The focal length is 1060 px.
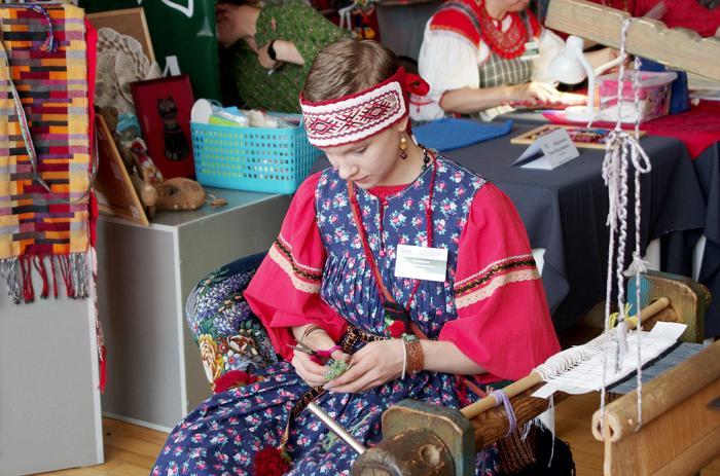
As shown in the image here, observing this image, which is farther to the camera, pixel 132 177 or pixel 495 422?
pixel 132 177

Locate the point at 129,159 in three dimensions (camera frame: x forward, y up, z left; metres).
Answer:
(2.95, 0.22, 0.64)

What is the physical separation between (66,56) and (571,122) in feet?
5.56

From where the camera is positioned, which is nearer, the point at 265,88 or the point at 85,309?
the point at 85,309

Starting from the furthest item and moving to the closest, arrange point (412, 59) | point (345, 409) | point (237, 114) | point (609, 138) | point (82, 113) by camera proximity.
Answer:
1. point (412, 59)
2. point (237, 114)
3. point (82, 113)
4. point (345, 409)
5. point (609, 138)

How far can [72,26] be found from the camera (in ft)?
8.41

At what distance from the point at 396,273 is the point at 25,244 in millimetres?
1174

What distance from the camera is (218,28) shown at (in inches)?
149

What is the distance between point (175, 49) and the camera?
3.60 metres

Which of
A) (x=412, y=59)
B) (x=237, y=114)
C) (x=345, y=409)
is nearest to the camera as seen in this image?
(x=345, y=409)

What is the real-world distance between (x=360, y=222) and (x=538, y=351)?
415 mm

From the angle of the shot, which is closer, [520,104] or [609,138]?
[609,138]

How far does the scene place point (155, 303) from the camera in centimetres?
301

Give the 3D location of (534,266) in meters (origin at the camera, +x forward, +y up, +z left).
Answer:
(1.88, -0.05, -0.31)

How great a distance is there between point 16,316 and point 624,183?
6.17ft

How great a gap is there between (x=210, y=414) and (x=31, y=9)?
1.16 meters

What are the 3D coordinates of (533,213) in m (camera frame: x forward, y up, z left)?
(2.71, 0.06, -0.44)

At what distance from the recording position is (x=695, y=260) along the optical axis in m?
3.39

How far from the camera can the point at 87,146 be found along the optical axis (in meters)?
2.65

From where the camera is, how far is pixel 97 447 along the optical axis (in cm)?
296

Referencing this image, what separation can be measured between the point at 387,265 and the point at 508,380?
31 centimetres

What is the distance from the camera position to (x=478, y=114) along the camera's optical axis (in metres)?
3.77

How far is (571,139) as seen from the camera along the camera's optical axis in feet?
10.5
